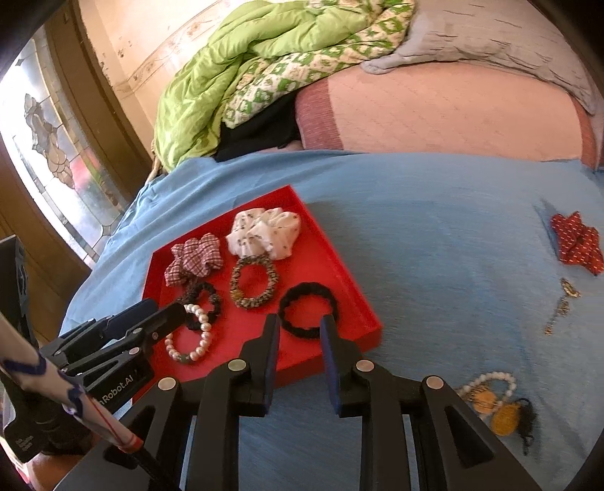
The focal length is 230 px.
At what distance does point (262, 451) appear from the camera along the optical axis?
0.435 ft

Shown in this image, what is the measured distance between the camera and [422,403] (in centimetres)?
5.9

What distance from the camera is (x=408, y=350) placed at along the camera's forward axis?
0.519 feet

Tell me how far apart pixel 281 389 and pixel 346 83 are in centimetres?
51.1

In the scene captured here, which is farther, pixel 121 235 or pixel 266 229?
pixel 121 235

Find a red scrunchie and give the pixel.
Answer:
[575, 243]

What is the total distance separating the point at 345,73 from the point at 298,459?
0.585 m

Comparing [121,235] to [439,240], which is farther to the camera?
[121,235]

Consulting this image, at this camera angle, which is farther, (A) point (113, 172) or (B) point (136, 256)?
(A) point (113, 172)

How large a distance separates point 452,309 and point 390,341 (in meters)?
0.062

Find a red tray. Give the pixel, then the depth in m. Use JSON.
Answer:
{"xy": [321, 264], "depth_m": 0.242}

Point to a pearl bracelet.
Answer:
(204,332)

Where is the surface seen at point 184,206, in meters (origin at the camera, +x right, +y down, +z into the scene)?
(-0.237, -0.114, 0.434)

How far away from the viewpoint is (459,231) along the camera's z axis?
0.212 m

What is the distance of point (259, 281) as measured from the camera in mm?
251

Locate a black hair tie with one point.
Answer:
(308, 289)

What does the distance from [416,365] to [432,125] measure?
41.9 cm

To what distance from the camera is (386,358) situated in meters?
0.160

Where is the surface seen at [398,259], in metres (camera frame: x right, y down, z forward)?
(0.101, -0.001, 0.219)

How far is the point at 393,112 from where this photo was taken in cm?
35.1

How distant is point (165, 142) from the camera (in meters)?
0.527

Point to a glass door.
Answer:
(49,150)
